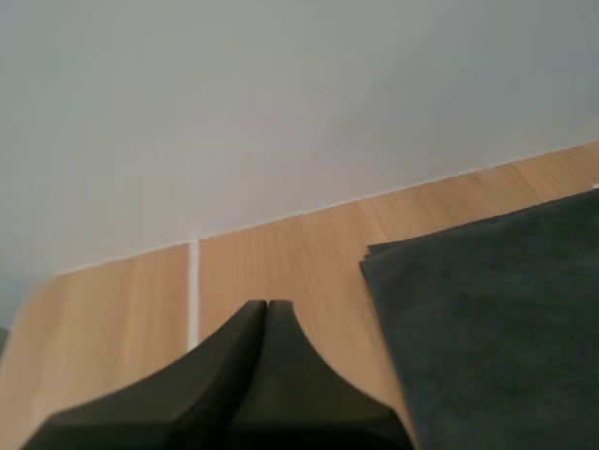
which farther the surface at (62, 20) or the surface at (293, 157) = the surface at (293, 157)
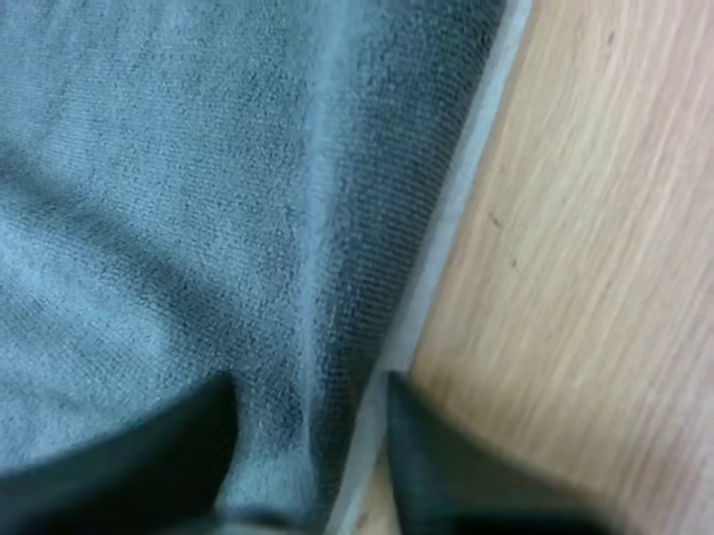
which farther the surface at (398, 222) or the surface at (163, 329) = the surface at (163, 329)
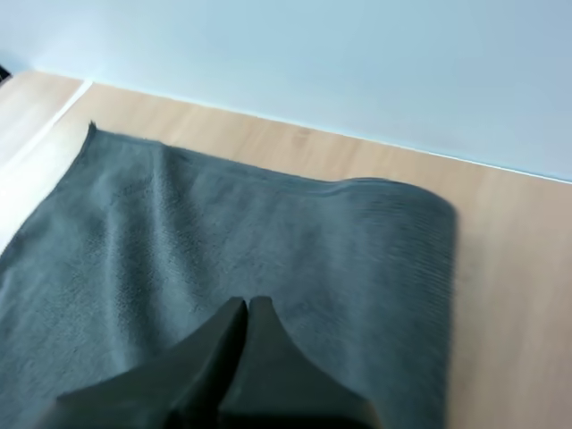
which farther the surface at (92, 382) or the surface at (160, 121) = the surface at (160, 121)
